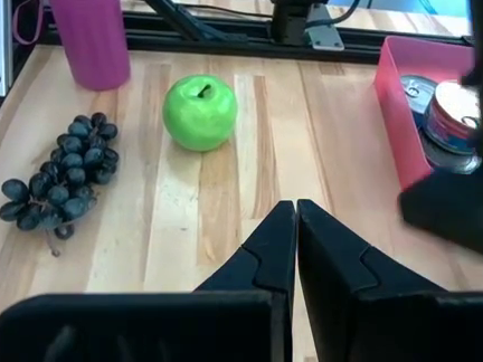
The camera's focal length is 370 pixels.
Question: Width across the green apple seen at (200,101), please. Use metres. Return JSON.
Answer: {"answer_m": 0.075}

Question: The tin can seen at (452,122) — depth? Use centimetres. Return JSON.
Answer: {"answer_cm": 39.8}

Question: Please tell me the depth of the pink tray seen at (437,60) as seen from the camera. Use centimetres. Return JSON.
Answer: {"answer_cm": 54.4}

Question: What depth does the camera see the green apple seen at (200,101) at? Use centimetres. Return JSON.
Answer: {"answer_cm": 37.3}

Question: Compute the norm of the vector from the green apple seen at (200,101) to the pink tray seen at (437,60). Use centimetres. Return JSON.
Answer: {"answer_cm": 37.7}

